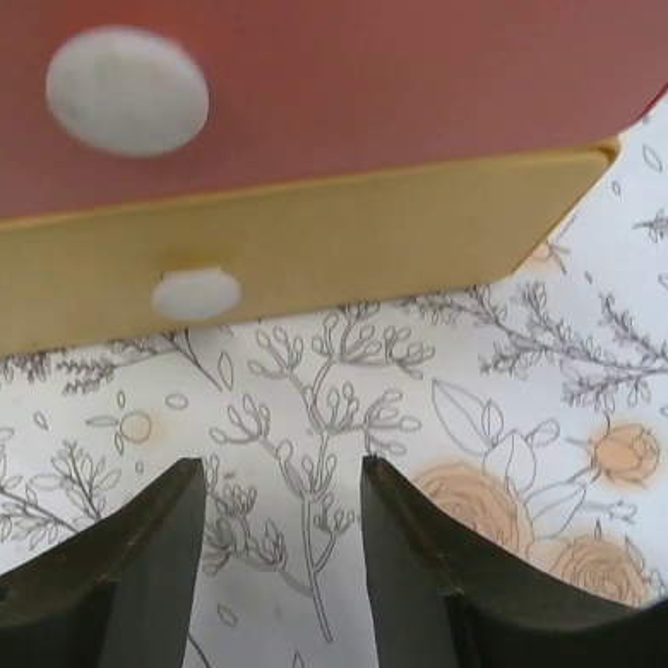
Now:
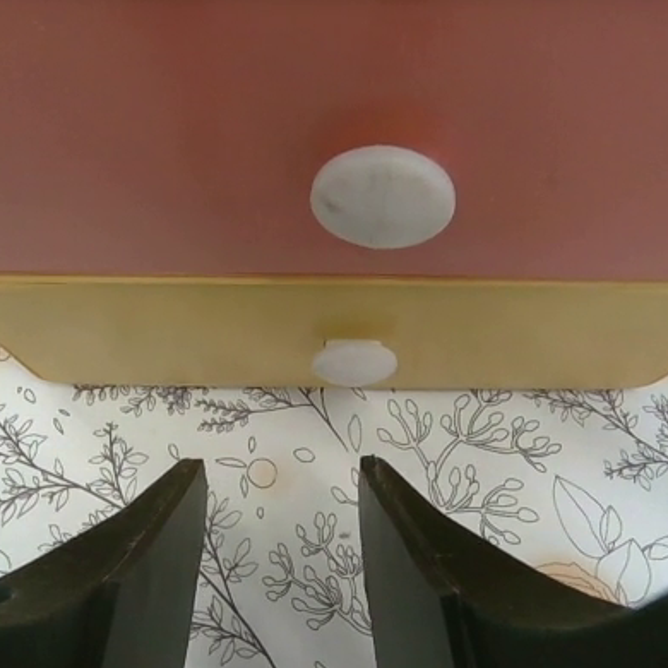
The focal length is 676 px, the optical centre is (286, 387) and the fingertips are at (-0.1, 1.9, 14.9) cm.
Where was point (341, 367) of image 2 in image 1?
[180, 301]
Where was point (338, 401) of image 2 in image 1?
[204, 341]
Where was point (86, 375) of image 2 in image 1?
out of view
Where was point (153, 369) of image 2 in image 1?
[4, 337]
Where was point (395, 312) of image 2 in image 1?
[225, 234]
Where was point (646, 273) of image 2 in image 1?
[468, 152]
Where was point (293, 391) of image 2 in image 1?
[156, 337]
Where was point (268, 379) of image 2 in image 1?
[128, 329]
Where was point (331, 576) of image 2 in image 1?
[221, 518]
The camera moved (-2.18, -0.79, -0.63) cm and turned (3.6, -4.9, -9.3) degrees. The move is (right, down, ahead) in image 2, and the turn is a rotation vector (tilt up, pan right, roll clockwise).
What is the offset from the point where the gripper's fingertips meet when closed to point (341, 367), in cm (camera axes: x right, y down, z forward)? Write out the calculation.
Same point in image 1: (180, 301)
Lens distortion: small
Without the rotation = (180, 301) rotated by (-3.6, 4.9, 9.3) degrees = (250, 333)
Parallax in x = 250 - 341 = -91 px
Pixels from centre = 250 - 286 = -36 px
Depth = (focal length * move right - pixels from centre * move ahead) / parallax = (676 * (-2.18) - (-36) * (-0.63)) / (-91) = (-1473.68 - 22.68) / (-91) = -1496.36 / (-91) = 16.4 cm
Right of the camera = (x - centre x) * depth / focal length = (341 - 286) * 16.4 / 676 = 1.3 cm
Down from the camera = (y - centre y) * depth / focal length = (367 - 387) * 16.4 / 676 = -0.5 cm
Offset = (right, down, depth) - fingertips = (1.3, -0.5, 16.4) - (-0.1, 1.9, 14.9) = (1.4, -2.4, 1.5) cm
Between the fingers? no
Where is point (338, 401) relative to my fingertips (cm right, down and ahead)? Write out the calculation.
Same point in image 1: (204, 341)
Lens distortion: small
Without the rotation = (204, 341) rotated by (-3.6, 4.9, 9.3) degrees = (267, 376)
Parallax in x = 267 - 338 = -71 px
Pixels from centre = 267 - 286 = -19 px
Depth = (focal length * move right - pixels from centre * move ahead) / parallax = (676 * (-2.18) - (-19) * (-0.63)) / (-71) = (-1473.68 - 11.97) / (-71) = -1485.65 / (-71) = 20.9 cm
Right of the camera = (x - centre x) * depth / focal length = (338 - 286) * 20.9 / 676 = 1.6 cm
Down from the camera = (y - centre y) * depth / focal length = (401 - 387) * 20.9 / 676 = 0.4 cm
Offset = (right, down, depth) - fingertips = (1.6, 0.4, 20.9) - (-0.1, 1.9, 14.9) = (1.7, -1.5, 6.0) cm
Between the fingers? no
